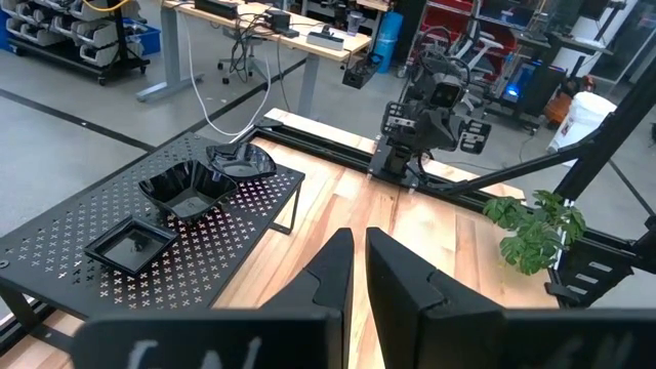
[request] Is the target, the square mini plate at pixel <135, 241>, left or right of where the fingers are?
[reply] left
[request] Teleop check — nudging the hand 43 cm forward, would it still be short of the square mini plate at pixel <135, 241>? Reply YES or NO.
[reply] NO
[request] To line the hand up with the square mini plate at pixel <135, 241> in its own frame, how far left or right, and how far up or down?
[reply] left by 22.0 cm, down by 12.0 cm
